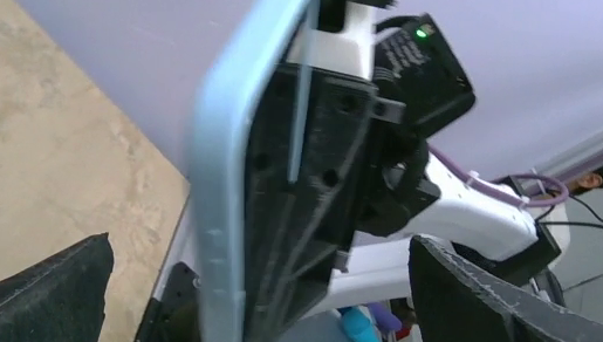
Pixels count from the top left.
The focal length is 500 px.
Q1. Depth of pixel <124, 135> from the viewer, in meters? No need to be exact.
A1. approximately 0.68 meters

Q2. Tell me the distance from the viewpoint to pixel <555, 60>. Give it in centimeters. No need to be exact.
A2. approximately 68 centimeters

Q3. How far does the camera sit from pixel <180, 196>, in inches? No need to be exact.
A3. approximately 28 inches

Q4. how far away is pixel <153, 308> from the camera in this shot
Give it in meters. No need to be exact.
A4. approximately 0.55 meters

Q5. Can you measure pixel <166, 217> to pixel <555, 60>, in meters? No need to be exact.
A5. approximately 0.56 meters

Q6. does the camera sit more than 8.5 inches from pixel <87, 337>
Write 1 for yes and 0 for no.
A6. 0

